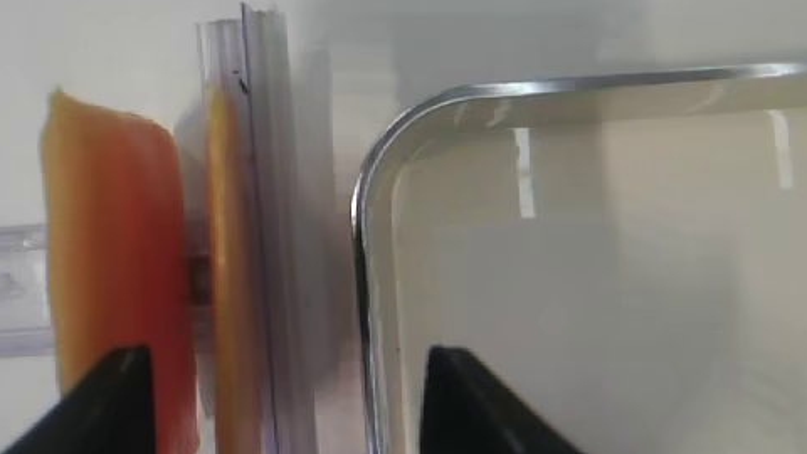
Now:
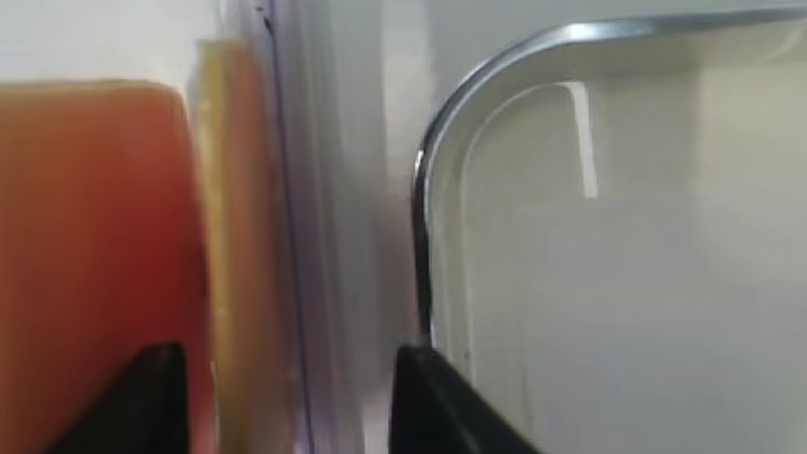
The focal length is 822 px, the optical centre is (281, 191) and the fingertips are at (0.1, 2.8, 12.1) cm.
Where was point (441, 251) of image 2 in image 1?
[375, 263]
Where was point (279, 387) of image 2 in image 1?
[251, 376]
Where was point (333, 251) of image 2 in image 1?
[291, 263]
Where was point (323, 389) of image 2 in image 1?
[284, 378]
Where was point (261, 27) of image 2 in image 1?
[236, 86]
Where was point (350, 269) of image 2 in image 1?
[304, 278]
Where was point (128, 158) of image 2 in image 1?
[149, 182]
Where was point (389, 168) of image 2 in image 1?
[336, 197]
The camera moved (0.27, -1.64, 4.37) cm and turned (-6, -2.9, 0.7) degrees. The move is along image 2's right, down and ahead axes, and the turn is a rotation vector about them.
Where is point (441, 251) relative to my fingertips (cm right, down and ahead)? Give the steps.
In image 1: (375, 263)
Lens distortion: small
With the camera's turn undone = (375, 263) rotated by (6, 2.9, -0.7) degrees = (417, 176)
Disparity in y = 176 - 251 = -75 px
Pixels from centre = 176 - 191 = -15 px
Depth = (focal length * move down - pixels from centre * move ahead) / disparity = (822 * (-1.64) - (-15) * 4.37) / (-75) = (-1348.08 - (-65.55)) / (-75) = -1282.53 / (-75) = 17.1 cm
Right of the camera = (x - centre x) * depth / focal length = (441 - 281) * 17.1 / 822 = 3.3 cm
Down from the camera = (y - centre y) * depth / focal length = (251 - 191) * 17.1 / 822 = 1.2 cm
From the fingertips = (right, down, depth) - fingertips = (3.3, 1.2, 17.1) - (0.1, 2.8, 12.1) = (3.2, -1.6, 5.0) cm
Between the fingers? no
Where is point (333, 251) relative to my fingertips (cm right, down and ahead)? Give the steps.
In image 1: (291, 263)
Lens distortion: small
With the camera's turn undone = (291, 263) rotated by (6, 2.9, -0.7) degrees = (333, 176)
Disparity in y = 176 - 251 = -75 px
Pixels from centre = 176 - 191 = -15 px
Depth = (focal length * move down - pixels from centre * move ahead) / disparity = (822 * (-1.64) - (-15) * 4.37) / (-75) = (-1348.08 - (-65.55)) / (-75) = -1282.53 / (-75) = 17.1 cm
Right of the camera = (x - centre x) * depth / focal length = (333 - 281) * 17.1 / 822 = 1.1 cm
Down from the camera = (y - centre y) * depth / focal length = (251 - 191) * 17.1 / 822 = 1.2 cm
From the fingertips = (right, down, depth) - fingertips = (1.1, 1.2, 17.1) - (0.1, 2.8, 12.1) = (1.0, -1.6, 5.0) cm
Between the fingers? no
